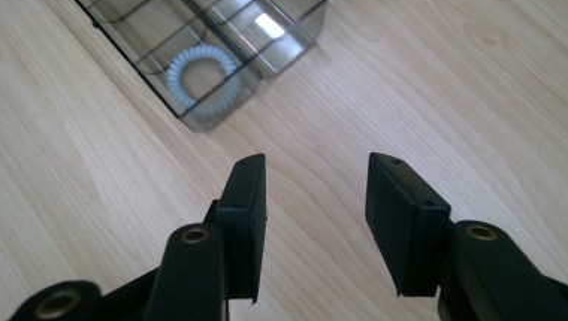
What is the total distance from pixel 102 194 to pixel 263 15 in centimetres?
17.9

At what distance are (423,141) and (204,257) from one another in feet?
0.68

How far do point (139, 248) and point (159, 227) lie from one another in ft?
0.06

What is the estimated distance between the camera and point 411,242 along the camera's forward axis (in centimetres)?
7.3

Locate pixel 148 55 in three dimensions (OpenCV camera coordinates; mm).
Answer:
(-103, -80, 248)

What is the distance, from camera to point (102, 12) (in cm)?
25.5

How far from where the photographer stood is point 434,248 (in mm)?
73

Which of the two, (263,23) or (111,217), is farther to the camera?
(263,23)

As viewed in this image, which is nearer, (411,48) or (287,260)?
(287,260)

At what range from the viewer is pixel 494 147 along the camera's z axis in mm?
229

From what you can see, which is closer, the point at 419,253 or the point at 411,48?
the point at 419,253

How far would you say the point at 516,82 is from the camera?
23.9 centimetres

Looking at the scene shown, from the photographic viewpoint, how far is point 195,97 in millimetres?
242

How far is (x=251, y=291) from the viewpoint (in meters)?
0.08

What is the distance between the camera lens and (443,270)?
7.3 centimetres

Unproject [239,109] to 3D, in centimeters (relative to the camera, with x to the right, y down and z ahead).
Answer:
(-3.2, -3.7, 23.9)

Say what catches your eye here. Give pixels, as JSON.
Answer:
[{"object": "white coiled hair tie", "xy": [201, 70]}]

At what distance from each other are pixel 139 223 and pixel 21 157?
3.99 inches
